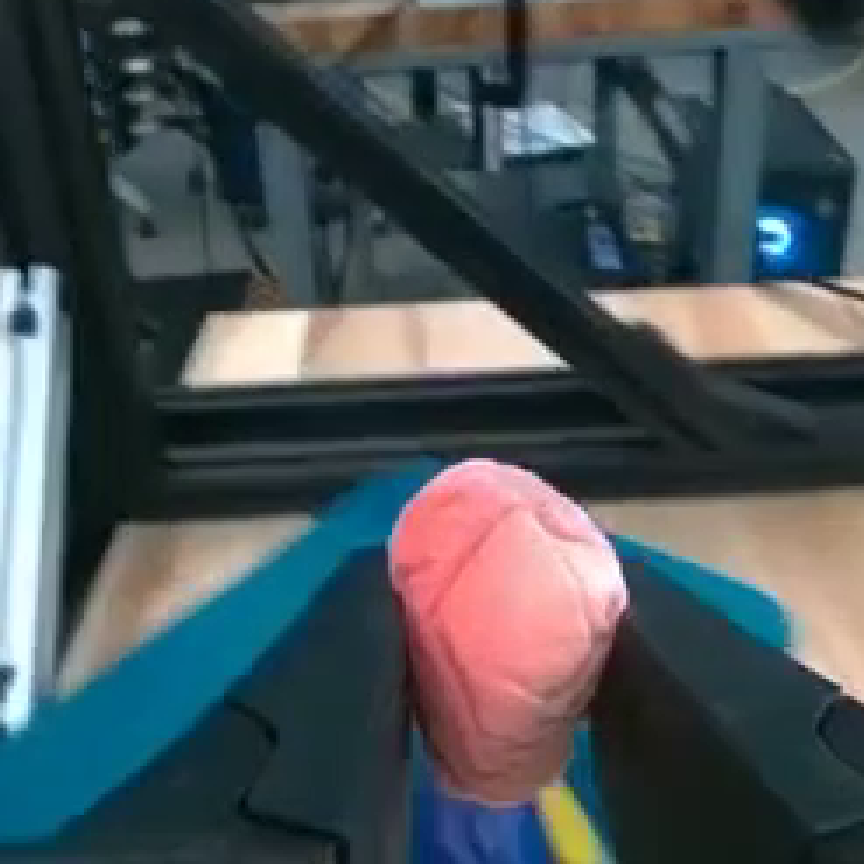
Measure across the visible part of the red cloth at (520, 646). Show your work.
Real size ≈ 2.7 cm
Opposite edges: (485, 462), (547, 782)
Size in pixels = √((547 − 485)² + (782 − 462)²) = 326 px
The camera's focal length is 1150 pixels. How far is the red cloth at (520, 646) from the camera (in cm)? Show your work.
Depth = focal length × real size / size in pixels = 1150 × 2.7 / 326 = 9.5 cm
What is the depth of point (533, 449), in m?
0.433
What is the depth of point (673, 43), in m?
1.335
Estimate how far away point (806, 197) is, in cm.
174.2
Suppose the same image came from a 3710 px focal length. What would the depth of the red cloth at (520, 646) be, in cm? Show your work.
Depth = focal length × real size / size in pixels = 3710 × 2.7 / 326 = 30.7 cm
